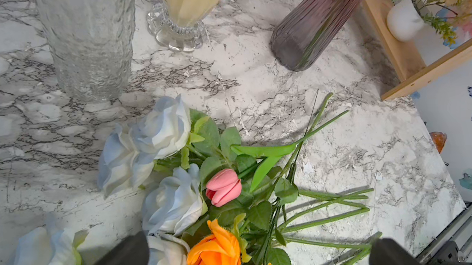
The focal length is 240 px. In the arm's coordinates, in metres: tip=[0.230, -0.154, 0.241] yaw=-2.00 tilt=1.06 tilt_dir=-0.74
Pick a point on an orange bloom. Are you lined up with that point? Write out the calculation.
Orange bloom: pixel (215, 254)
Going straight down, the gripper lands at: (174, 254)
Error right in the picture ≈ 0.035 m
Error up in the picture ≈ 0.000 m
Picture right, in the arm's axes = (cos(yaw), sin(yaw)) = (cos(-2.00), sin(-2.00)) = (-0.416, -0.909)
Picture up, in the arm's axes = (-sin(yaw), cos(yaw)) = (0.909, -0.416)
Move = error right × picture right + error up × picture up = 0.035 × (-0.416, -0.909) + 0.000 × (0.909, -0.416) = (-0.015, -0.032) m
Goal = tip + move = (0.230, -0.154) + (-0.015, -0.032) = (0.215, -0.186) m
Length of the move = √((-0.015)² + (-0.032)²) = 0.035 m
Lined up (within 0.02 m)? 0.035 ≥ 0.02, so no
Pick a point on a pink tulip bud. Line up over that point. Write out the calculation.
Pink tulip bud: pixel (225, 187)
Going straight down, the gripper lands at: (174, 254)
Error right in the picture ≈ 0.045 m
Error up in the picture ≈ 0.060 m
Picture right, in the arm's axes = (cos(yaw), sin(yaw)) = (cos(-2.00), sin(-2.00)) = (-0.416, -0.909)
Picture up, in the arm's axes = (-sin(yaw), cos(yaw)) = (0.909, -0.416)
Move = error right × picture right + error up × picture up = 0.045 × (-0.416, -0.909) + 0.060 × (0.909, -0.416) = (0.036, -0.066) m
Goal = tip + move = (0.230, -0.154) + (0.036, -0.066) = (0.266, -0.220) m
Length of the move = √(0.036² + (-0.066)²) = 0.075 m
Lined up before moving (within 0.02 m)? 0.075 ≥ 0.02, so no
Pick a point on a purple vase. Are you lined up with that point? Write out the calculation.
Purple vase: pixel (303, 34)
Going straight down, the gripper lands at: (174, 254)
Error right in the picture ≈ 0.160 m
Error up in the picture ≈ 0.305 m
Picture right, in the arm's axes = (cos(yaw), sin(yaw)) = (cos(-2.00), sin(-2.00)) = (-0.416, -0.909)
Picture up, in the arm's axes = (-sin(yaw), cos(yaw)) = (0.909, -0.416)
Move = error right × picture right + error up × picture up = 0.160 × (-0.416, -0.909) + 0.305 × (0.909, -0.416) = (0.211, -0.272) m
Goal = tip + move = (0.230, -0.154) + (0.211, -0.272) = (0.441, -0.426) m
Length of the move = √(0.211² + (-0.272)²) = 0.344 m
Lined up (within 0.02 m)? 0.344 ≥ 0.02, so no
